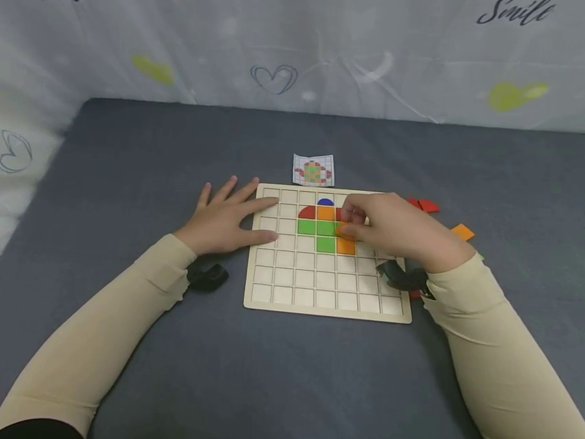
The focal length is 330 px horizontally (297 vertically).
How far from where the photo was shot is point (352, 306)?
18.18 inches

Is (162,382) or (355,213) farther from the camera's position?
(355,213)

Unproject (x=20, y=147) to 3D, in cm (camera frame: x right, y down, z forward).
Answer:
(-42.0, -12.3, 44.8)

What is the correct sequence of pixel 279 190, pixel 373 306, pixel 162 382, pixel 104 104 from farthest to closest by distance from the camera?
1. pixel 104 104
2. pixel 279 190
3. pixel 373 306
4. pixel 162 382

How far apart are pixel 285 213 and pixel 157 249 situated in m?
0.208

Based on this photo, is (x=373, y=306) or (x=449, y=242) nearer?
(x=449, y=242)

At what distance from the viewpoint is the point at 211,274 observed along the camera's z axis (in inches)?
17.03

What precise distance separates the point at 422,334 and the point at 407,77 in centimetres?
42.2

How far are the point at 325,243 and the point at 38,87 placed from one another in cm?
53.0

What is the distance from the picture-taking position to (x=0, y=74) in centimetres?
39.2

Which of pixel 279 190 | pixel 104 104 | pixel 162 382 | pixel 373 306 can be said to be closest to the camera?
pixel 162 382

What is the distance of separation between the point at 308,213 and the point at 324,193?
0.051 metres

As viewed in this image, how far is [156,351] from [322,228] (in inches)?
11.65

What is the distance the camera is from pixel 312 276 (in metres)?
0.479

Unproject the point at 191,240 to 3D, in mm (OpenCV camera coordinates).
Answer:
(-130, 31, 411)

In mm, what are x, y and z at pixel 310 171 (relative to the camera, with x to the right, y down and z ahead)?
(30, -91, 563)

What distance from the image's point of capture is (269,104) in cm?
61.0

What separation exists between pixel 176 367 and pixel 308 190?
1.113 ft

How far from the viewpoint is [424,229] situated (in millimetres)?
396

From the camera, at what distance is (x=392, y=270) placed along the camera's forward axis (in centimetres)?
42.9

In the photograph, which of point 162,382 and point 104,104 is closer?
point 162,382

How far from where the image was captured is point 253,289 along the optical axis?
1.496 feet

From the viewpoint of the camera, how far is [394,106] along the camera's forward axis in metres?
0.611
